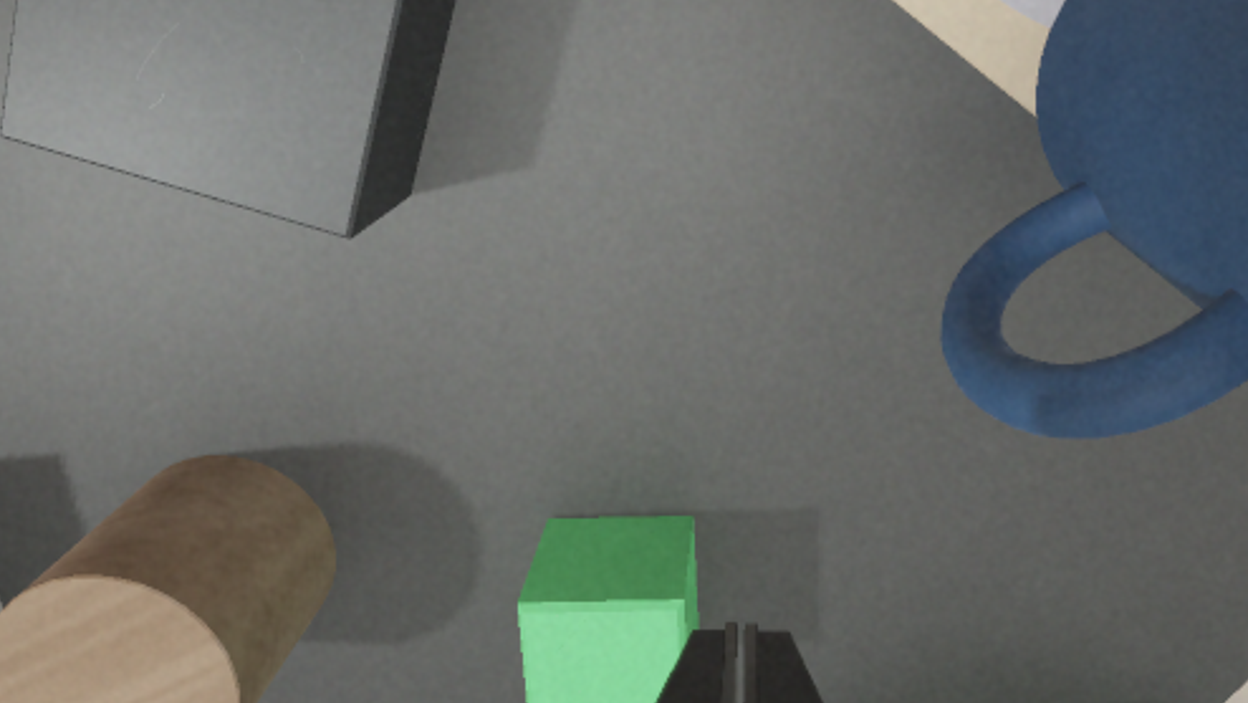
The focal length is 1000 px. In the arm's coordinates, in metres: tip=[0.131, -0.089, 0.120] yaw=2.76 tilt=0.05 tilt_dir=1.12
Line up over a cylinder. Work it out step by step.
Cylinder: pixel (160, 625)
Where the gripper would land: (748, 279)
Error right in the image ≈ -0.108 m
Error up in the image ≈ -0.054 m
Image right, in the arm's axes = (cos(yaw), sin(yaw)) = (cos(2.76), sin(2.76)) = (-0.928, 0.372)
Image up, in the arm's axes = (-sin(yaw), cos(yaw)) = (-0.372, -0.928)
Move = error right × image right + error up × image up = -0.108 × (-0.928, 0.372) + (-0.054) × (-0.372, -0.928) = (0.120, 0.010) m
Target = tip + move = (0.131, -0.089) + (0.120, 0.010) = (0.251, -0.079) m
Distance to move = √(0.120² + 0.010²) = 0.120 m
Lined up already (within 0.02 m)? 0.120 ≥ 0.02, so no
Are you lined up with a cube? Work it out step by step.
Cube: pixel (605, 623)
Where the gripper would land: (748, 279)
Error right in the image ≈ -0.027 m
Error up in the image ≈ -0.061 m
Image right, in the arm's axes = (cos(yaw), sin(yaw)) = (cos(2.76), sin(2.76)) = (-0.928, 0.372)
Image up, in the arm's axes = (-sin(yaw), cos(yaw)) = (-0.372, -0.928)
Move = error right × image right + error up × image up = -0.027 × (-0.928, 0.372) + (-0.061) × (-0.372, -0.928) = (0.048, 0.047) m
Target = tip + move = (0.131, -0.089) + (0.048, 0.047) = (0.179, -0.042) m
Distance to move = √(0.048² + 0.047²) = 0.067 m
Lined up (within 0.02 m)? 0.067 ≥ 0.02, so no
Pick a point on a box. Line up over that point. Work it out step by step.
Box: pixel (223, 41)
Where the gripper would land: (748, 279)
Error right in the image ≈ -0.089 m
Error up in the image ≈ 0.053 m
Image right, in the arm's axes = (cos(yaw), sin(yaw)) = (cos(2.76), sin(2.76)) = (-0.928, 0.372)
Image up, in the arm's axes = (-sin(yaw), cos(yaw)) = (-0.372, -0.928)
Move = error right × image right + error up × image up = -0.089 × (-0.928, 0.372) + 0.053 × (-0.372, -0.928) = (0.063, -0.082) m
Target = tip + move = (0.131, -0.089) + (0.063, -0.082) = (0.194, -0.171) m
Distance to move = √(0.063² + (-0.082)²) = 0.103 m
Lined up already (within 0.02 m)? 0.103 ≥ 0.02, so no
